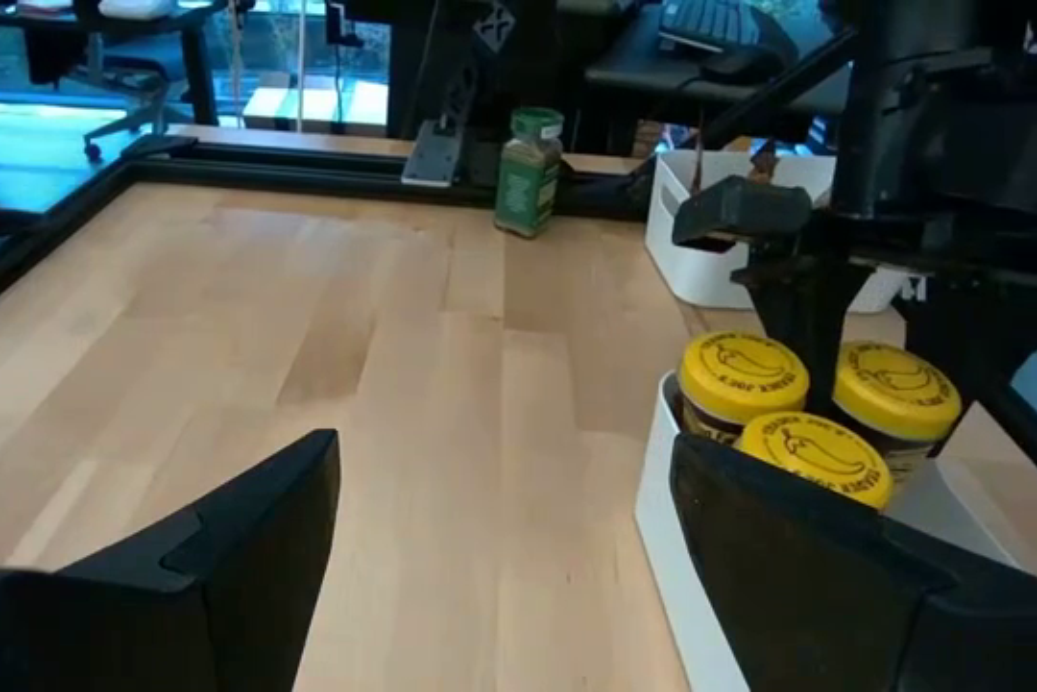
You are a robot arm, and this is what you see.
Would it be wrong to say the yellow cap located at (x=895, y=393) is in the right half of the picture? -> No.
Suppose we store range-from-camera for the yellow cap located at (x=895, y=393) and the green-capped spice jar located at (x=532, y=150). Which gets the maximum of the two ranges, the yellow cap located at (x=895, y=393) or the green-capped spice jar? -> The green-capped spice jar.
With only leftward moves allowed in the camera's view, which of the green-capped spice jar or the yellow cap located at (x=895, y=393) should be moved to close the gap between them? -> The yellow cap.
